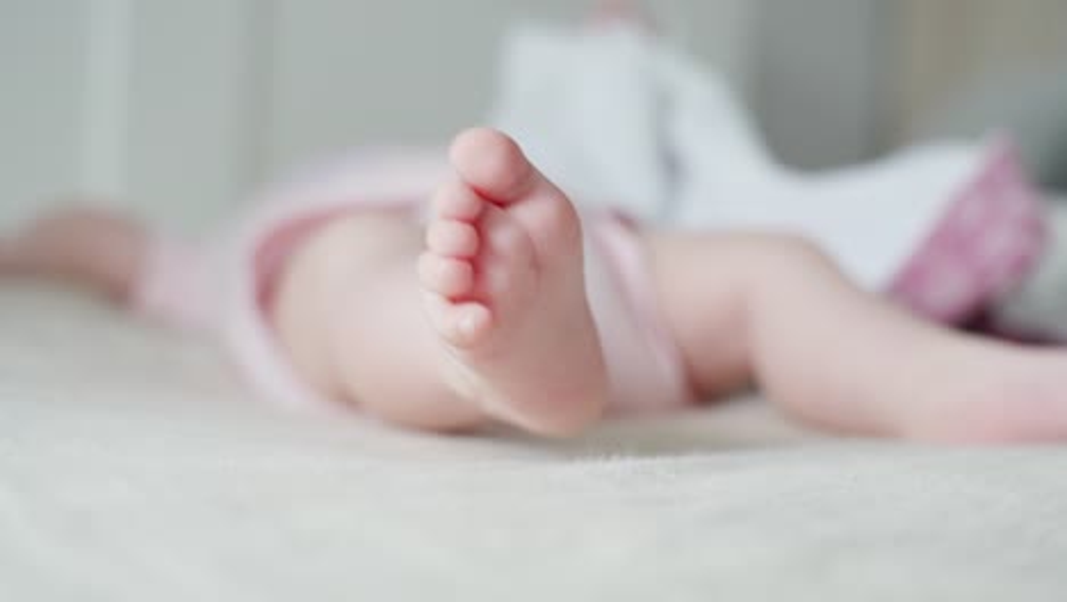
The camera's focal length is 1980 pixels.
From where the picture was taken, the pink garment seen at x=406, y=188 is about 903mm away.
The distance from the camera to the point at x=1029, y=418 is 673mm.
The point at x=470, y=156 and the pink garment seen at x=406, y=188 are 357mm apart.
